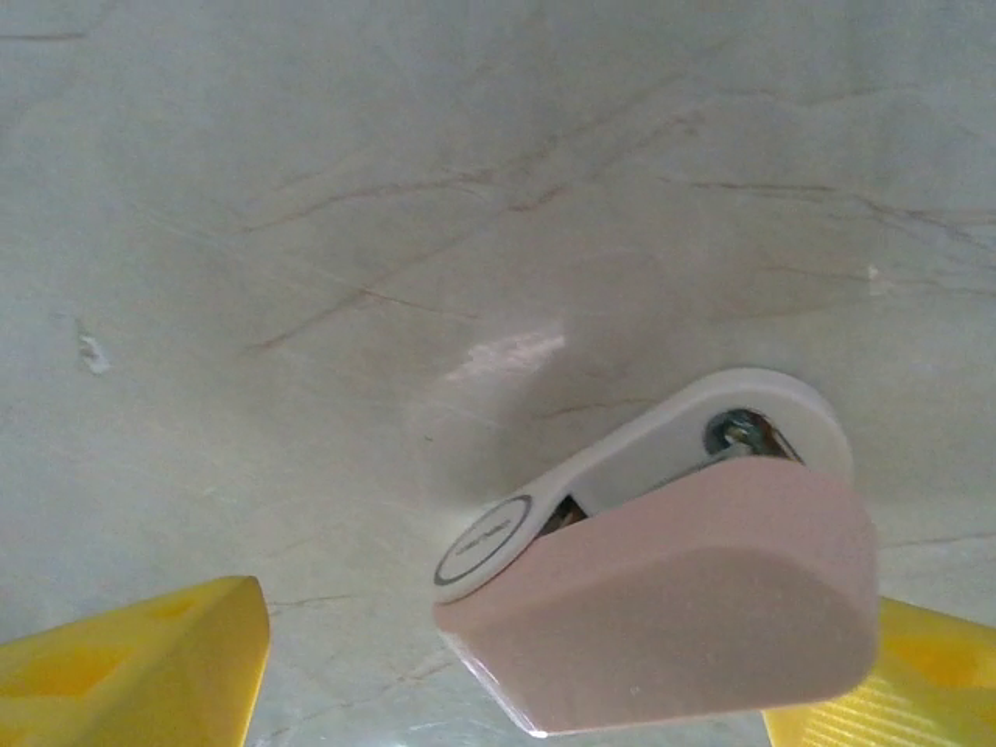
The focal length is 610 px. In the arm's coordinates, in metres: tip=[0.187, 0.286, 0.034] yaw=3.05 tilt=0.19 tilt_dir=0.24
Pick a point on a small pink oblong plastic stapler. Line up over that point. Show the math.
Small pink oblong plastic stapler: pixel (685, 599)
Where the gripper would land: (500, 606)
Error right in the image ≈ 0.024 m
Error up in the image ≈ 0.019 m
Image right, in the arm's axes = (cos(yaw), sin(yaw)) = (cos(3.05), sin(3.05)) = (-0.996, 0.091)
Image up, in the arm's axes = (-sin(yaw), cos(yaw)) = (-0.091, -0.996)
Move = error right · image right + error up · image up = 0.024 · (-0.996, 0.091) + 0.019 · (-0.091, -0.996) = (-0.026, -0.017) m
Goal = tip + move = (0.187, 0.286) + (-0.026, -0.017) = (0.161, 0.269) m
Length of the move = √((-0.026)² + (-0.017)²) = 0.031 m
Lined up to begin with (within 0.02 m)? 0.031 ≥ 0.02, so no
